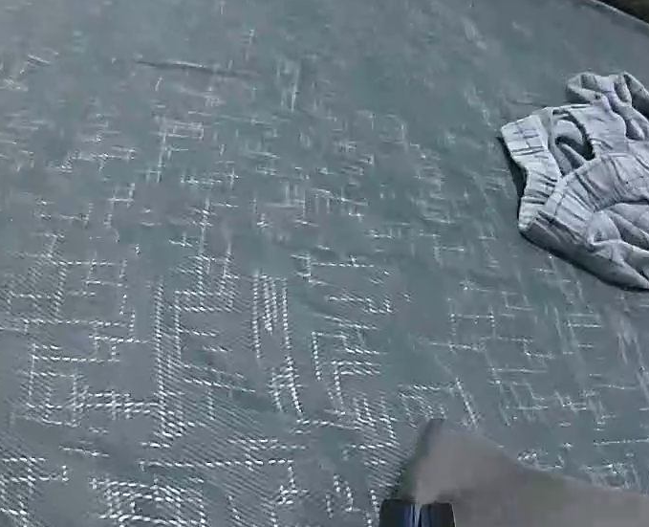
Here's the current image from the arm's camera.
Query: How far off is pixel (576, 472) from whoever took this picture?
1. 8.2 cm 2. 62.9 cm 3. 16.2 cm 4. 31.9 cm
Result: 3
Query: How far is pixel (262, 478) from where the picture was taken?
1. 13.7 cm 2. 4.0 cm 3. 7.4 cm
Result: 1
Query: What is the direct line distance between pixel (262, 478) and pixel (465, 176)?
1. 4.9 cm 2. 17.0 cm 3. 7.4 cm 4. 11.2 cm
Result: 2
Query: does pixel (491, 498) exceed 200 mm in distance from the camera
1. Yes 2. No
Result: 2
